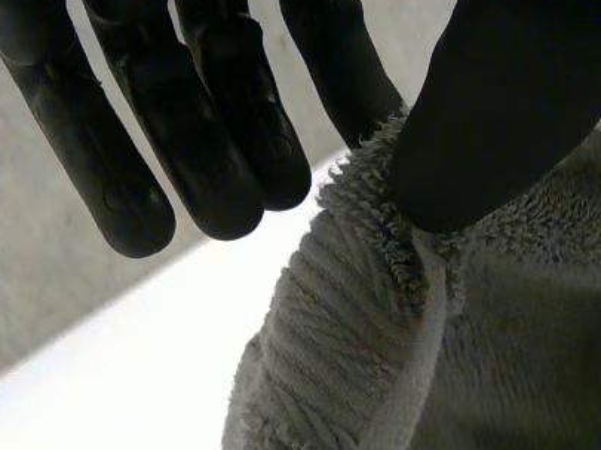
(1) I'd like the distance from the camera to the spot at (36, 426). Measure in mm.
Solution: 453
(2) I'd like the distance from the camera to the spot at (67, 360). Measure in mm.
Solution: 540
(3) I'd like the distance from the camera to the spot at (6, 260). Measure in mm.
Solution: 568
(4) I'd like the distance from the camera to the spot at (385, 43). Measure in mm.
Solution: 755
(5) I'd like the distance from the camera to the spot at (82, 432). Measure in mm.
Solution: 417
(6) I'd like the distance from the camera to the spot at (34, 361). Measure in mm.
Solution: 570
